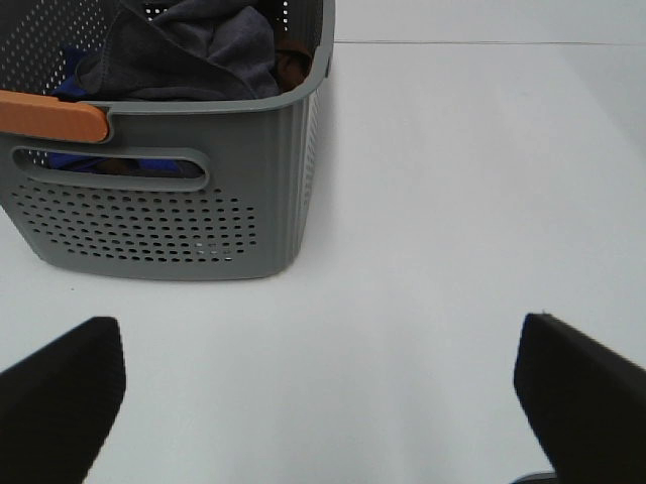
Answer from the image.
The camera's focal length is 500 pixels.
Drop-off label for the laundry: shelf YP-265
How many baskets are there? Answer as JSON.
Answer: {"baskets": 1}
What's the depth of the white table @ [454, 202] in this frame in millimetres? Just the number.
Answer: 507
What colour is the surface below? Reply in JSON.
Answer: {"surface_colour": "white"}
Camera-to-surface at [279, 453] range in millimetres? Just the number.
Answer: 339
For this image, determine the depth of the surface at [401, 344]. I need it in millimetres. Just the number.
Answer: 398
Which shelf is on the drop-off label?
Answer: Shelf YP-265
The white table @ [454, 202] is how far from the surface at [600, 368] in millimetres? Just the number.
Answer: 426
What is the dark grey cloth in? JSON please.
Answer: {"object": "dark grey cloth", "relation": "in", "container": "plastic basket"}
